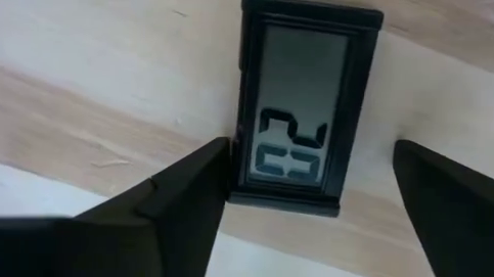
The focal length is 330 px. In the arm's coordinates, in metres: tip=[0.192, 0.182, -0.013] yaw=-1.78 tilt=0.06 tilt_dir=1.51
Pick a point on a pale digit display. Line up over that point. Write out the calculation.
Pale digit display: pixel (306, 104)
Going straight down, the gripper lands at: (313, 152)
Gap right in the picture: about -0.003 m
Gap up in the picture: about 0.019 m
Picture right, in the arm's axes = (cos(yaw), sin(yaw)) = (cos(-1.78), sin(-1.78)) = (-0.208, -0.978)
Picture up, in the arm's axes = (-sin(yaw), cos(yaw)) = (0.978, -0.208)
Move = gap right * picture right + gap up * picture up = -0.003 * (-0.208, -0.978) + 0.019 * (0.978, -0.208) = (0.019, -0.001) m
Target = tip + move = (0.192, 0.182) + (0.019, -0.001) = (0.211, 0.181) m
Length of the move = sqrt(0.019^2 + (-0.001)^2) = 0.019 m
Lined up already (within 0.02 m)? 0.019 < 0.02, so yes
